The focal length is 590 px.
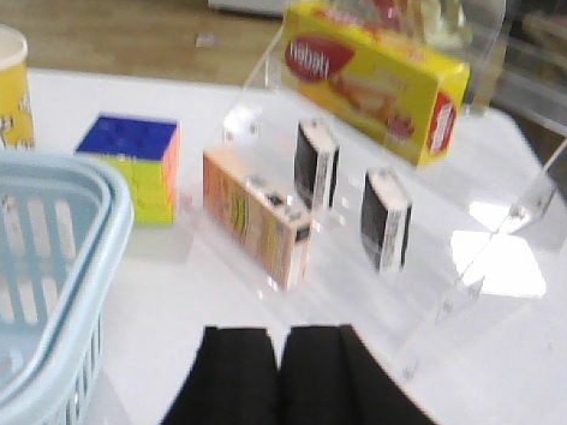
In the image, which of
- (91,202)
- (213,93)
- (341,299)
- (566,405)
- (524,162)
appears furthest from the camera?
(213,93)

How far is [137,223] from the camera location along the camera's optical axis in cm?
63.3

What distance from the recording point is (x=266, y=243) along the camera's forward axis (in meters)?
0.565

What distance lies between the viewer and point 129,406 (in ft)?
1.509

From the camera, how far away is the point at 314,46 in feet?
1.802

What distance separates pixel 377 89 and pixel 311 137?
0.070 m

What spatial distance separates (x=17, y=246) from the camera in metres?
0.434

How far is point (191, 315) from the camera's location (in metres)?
0.541

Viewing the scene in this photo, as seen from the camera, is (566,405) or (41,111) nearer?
(566,405)

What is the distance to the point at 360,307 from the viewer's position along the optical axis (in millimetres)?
569

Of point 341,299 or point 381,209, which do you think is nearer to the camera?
point 381,209

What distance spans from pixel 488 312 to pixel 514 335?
0.032 meters

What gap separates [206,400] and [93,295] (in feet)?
0.783

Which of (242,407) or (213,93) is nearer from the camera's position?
(242,407)

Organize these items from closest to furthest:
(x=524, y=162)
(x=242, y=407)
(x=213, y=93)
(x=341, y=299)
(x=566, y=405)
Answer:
(x=242, y=407) < (x=566, y=405) < (x=341, y=299) < (x=524, y=162) < (x=213, y=93)

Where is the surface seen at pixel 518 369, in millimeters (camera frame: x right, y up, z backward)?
(207, -138, -531)

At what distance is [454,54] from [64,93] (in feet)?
1.949

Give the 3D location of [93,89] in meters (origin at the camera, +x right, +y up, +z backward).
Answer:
(-0.284, 0.184, -0.879)

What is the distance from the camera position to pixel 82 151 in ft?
1.901

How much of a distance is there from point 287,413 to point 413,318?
0.498m

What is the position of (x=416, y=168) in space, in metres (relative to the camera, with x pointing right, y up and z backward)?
(0.112, 0.037, -0.505)

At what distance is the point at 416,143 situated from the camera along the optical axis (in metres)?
0.491

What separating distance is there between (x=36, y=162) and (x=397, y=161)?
29.2cm
